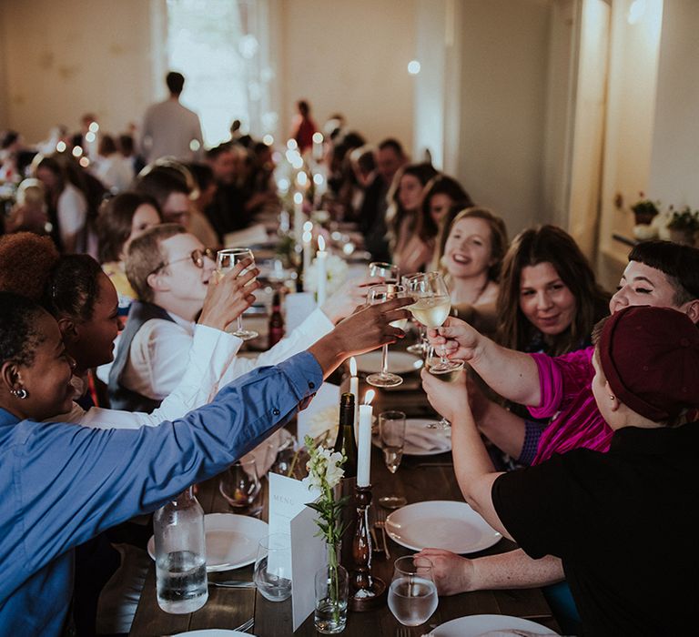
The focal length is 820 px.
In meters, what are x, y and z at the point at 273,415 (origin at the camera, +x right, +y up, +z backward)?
(-0.14, -0.18, -1.49)

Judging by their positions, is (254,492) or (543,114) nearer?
(254,492)

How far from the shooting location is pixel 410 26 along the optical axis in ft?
45.5

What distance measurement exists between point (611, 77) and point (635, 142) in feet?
1.92

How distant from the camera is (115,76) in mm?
13688

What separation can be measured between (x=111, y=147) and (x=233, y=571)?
9518 millimetres

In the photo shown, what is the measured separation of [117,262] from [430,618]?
7.68 ft

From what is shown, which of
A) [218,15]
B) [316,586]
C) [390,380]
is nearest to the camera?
[316,586]

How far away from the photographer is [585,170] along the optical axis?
4.91 m

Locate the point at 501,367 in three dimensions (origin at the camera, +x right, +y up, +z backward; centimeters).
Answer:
(38, -12, -204)

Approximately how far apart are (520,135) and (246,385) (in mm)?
4742

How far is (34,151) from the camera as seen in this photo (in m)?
9.84

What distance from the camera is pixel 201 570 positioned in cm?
156

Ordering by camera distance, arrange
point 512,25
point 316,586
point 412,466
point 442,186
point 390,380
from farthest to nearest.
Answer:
1. point 512,25
2. point 442,186
3. point 412,466
4. point 390,380
5. point 316,586

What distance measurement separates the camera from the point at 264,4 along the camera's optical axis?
44.3 ft

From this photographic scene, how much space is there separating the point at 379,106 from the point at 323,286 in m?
12.1

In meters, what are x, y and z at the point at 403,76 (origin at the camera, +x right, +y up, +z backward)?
(0.92, 4.12, -14.05)

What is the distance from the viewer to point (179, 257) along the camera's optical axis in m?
2.56

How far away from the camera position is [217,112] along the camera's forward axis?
1434 cm

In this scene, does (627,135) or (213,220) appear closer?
(627,135)

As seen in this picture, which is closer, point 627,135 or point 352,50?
point 627,135

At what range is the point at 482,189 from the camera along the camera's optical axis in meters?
5.90

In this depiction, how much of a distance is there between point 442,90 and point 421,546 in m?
6.00
